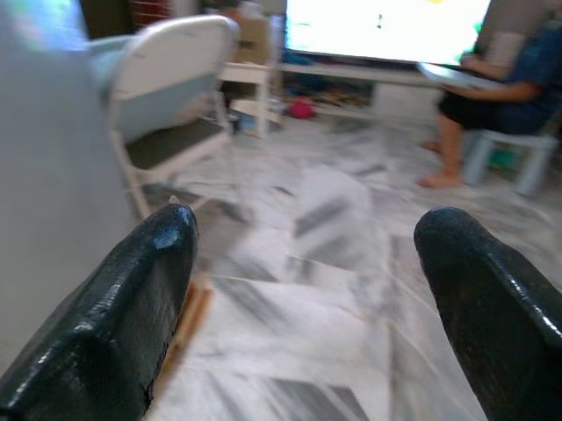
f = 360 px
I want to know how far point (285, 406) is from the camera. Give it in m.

0.85

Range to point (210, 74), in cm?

108

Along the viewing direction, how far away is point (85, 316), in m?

0.06

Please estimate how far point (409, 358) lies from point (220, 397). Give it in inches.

20

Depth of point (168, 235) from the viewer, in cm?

8

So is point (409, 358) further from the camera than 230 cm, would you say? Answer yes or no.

No.

